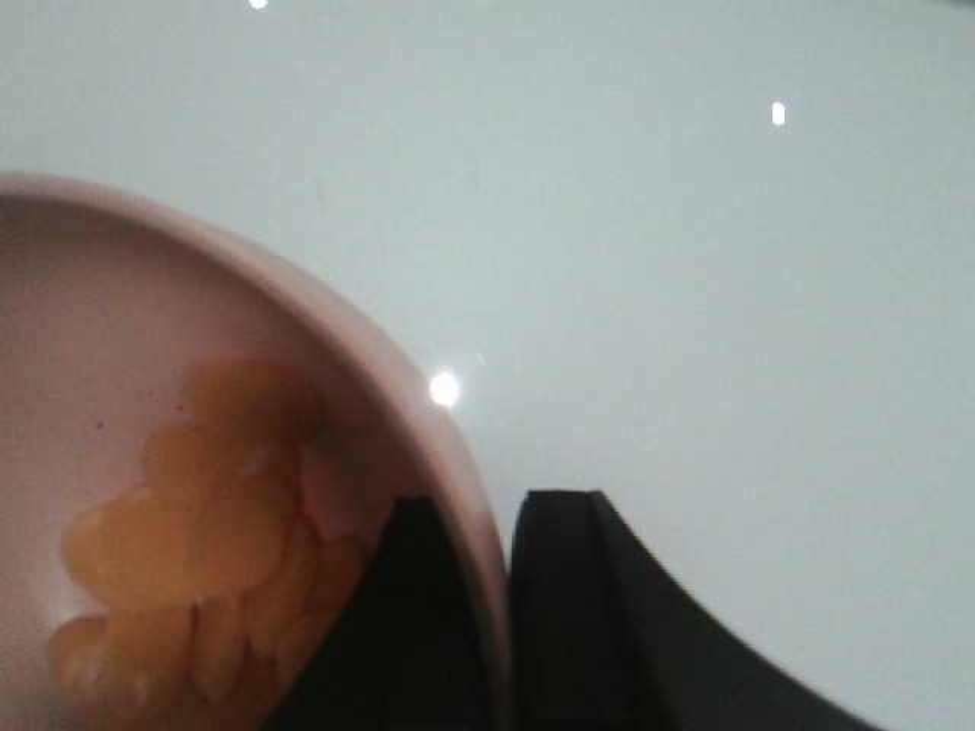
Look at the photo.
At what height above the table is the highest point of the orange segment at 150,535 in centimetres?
17.0 centimetres

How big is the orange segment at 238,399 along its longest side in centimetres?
2.4 centimetres

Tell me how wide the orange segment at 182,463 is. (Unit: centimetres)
1.5 centimetres

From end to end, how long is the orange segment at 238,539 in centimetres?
2.5 centimetres

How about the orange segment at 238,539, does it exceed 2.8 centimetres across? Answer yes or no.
No

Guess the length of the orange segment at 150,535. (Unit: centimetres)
2.3 centimetres

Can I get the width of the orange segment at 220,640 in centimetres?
1.0 centimetres

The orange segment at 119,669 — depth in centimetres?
14.2 centimetres

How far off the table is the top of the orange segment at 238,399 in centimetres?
18.7 centimetres

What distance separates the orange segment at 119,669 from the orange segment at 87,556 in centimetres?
2.2 centimetres

